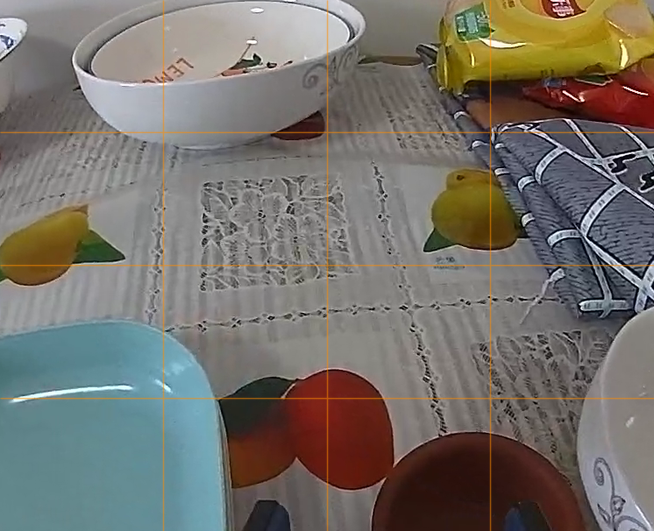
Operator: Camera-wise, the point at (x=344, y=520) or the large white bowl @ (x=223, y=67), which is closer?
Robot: The point at (x=344, y=520)
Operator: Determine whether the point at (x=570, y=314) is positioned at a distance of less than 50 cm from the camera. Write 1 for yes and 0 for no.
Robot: 1
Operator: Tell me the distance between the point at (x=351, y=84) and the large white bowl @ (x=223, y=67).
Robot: 10.2 cm
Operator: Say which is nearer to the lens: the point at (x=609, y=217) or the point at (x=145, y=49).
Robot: The point at (x=609, y=217)
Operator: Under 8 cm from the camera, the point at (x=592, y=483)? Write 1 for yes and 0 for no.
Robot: 0
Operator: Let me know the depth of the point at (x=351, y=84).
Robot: 42.0 cm
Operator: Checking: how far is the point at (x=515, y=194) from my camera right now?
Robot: 30.4 cm
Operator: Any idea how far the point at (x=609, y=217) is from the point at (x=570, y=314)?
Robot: 5.5 cm
